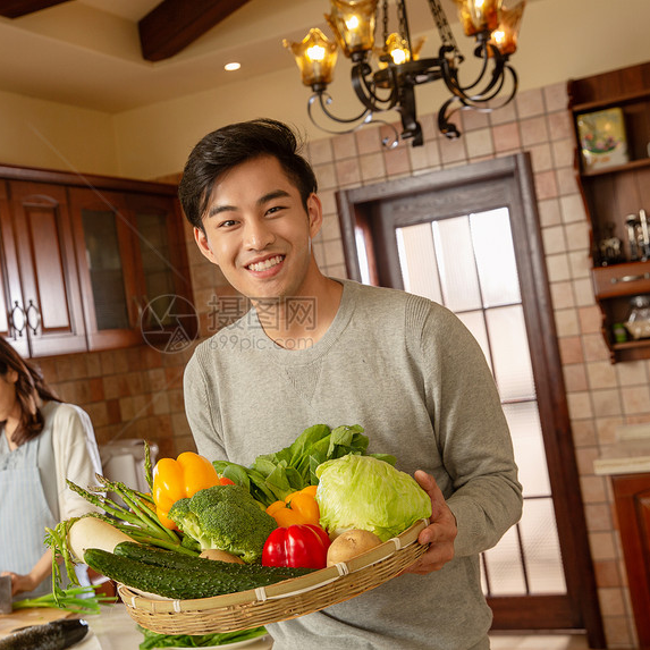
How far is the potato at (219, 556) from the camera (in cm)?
106.3
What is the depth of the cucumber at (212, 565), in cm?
104.5
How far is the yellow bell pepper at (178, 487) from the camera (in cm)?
119.2
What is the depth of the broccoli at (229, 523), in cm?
107.2
